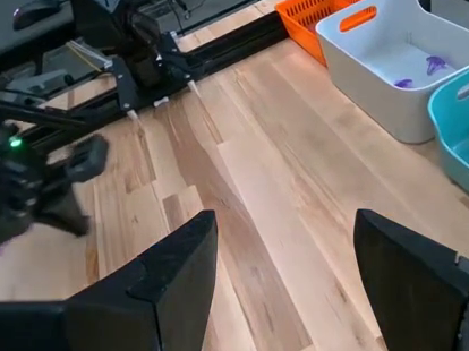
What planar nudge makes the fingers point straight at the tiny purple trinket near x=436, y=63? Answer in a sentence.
Jog 21.5 centimeters right and 0.9 centimeters up.
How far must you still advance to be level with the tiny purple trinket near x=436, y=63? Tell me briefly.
Roughly 37.6 centimeters.
